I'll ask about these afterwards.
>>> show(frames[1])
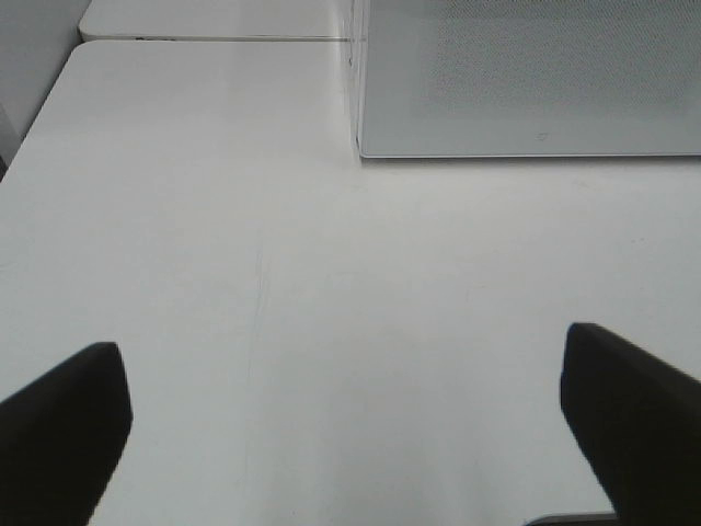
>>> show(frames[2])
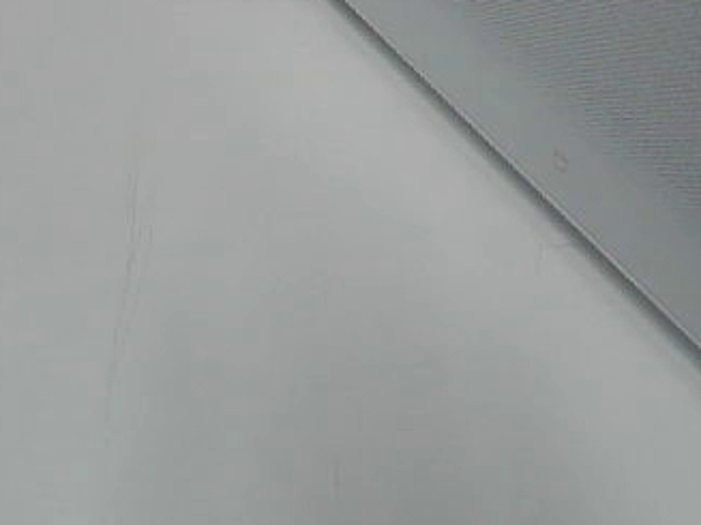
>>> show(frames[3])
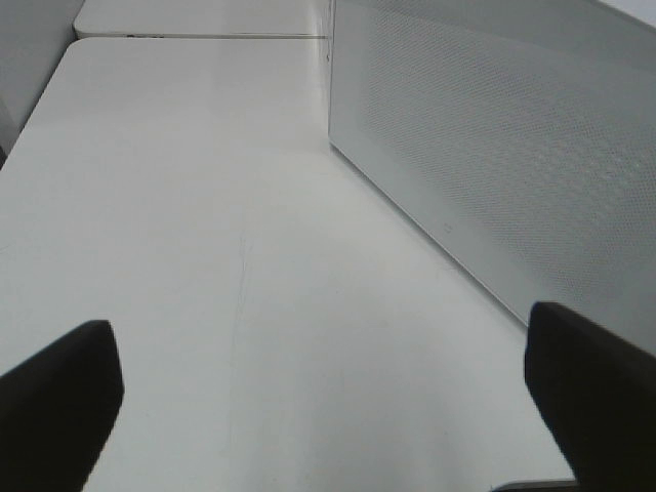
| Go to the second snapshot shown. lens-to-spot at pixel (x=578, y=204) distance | 449 millimeters |
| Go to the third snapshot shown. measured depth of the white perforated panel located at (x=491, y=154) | 351 millimeters |
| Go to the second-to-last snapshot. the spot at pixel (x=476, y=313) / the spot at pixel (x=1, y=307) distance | 188 millimeters |
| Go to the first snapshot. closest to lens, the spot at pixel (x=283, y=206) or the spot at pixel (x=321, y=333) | The spot at pixel (x=321, y=333) |
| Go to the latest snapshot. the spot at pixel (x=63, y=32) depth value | 671 millimeters |
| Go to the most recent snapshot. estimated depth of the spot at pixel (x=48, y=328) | 401 millimeters |
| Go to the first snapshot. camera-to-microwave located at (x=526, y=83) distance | 473 millimeters |
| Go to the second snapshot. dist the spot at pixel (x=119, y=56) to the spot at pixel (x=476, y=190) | 185 millimeters |
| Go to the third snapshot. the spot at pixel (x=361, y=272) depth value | 438 millimeters |
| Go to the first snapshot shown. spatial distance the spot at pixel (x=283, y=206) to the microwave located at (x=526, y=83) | 241 millimeters |
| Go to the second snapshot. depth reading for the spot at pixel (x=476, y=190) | 466 millimeters |
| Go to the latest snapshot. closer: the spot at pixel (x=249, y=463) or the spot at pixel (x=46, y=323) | The spot at pixel (x=249, y=463) |
